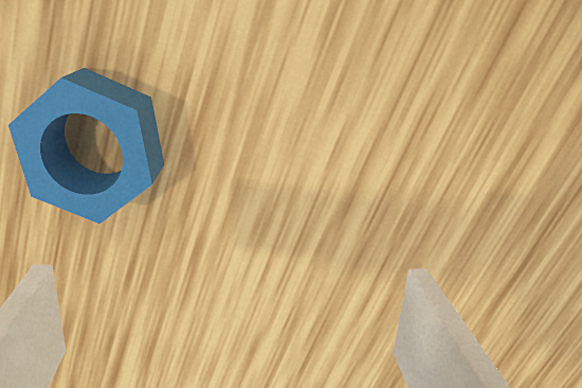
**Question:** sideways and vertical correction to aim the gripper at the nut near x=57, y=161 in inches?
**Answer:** 1.8 in left and 0.6 in up

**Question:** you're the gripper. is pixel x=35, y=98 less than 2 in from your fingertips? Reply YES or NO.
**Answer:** NO

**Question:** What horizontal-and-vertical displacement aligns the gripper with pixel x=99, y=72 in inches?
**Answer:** 1.3 in left and 1.4 in up

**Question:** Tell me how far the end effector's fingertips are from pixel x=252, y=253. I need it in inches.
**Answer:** approx. 2.3 in

